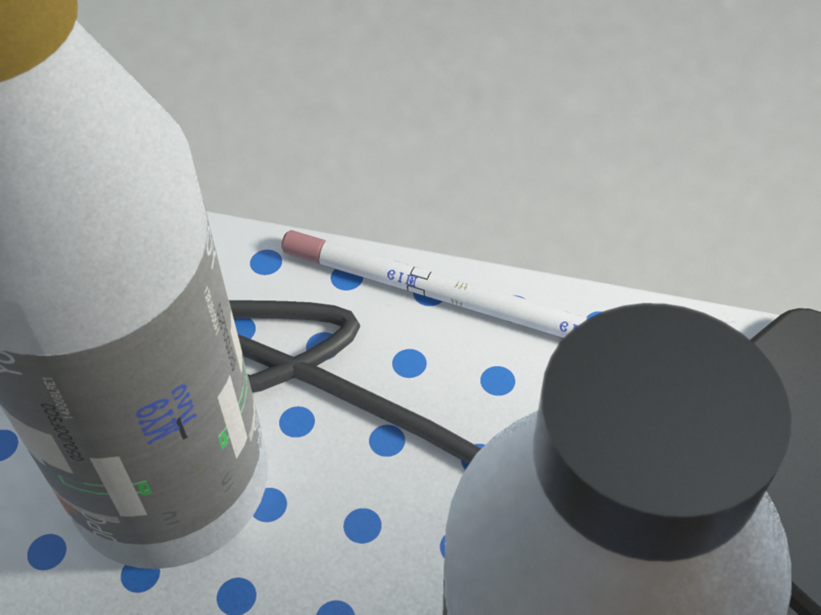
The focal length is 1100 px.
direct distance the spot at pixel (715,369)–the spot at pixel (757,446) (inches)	0.4
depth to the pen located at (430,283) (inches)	12.3
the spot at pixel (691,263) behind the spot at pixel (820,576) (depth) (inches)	41.5
